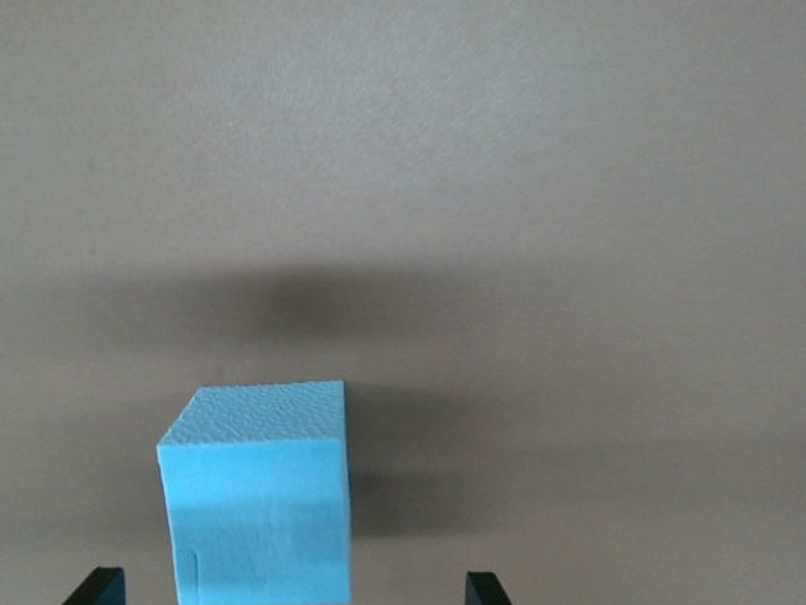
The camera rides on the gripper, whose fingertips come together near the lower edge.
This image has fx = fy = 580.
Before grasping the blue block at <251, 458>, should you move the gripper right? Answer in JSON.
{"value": false}
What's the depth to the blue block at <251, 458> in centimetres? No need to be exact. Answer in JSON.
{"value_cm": 16}
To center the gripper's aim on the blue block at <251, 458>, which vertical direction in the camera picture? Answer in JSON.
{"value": "up"}
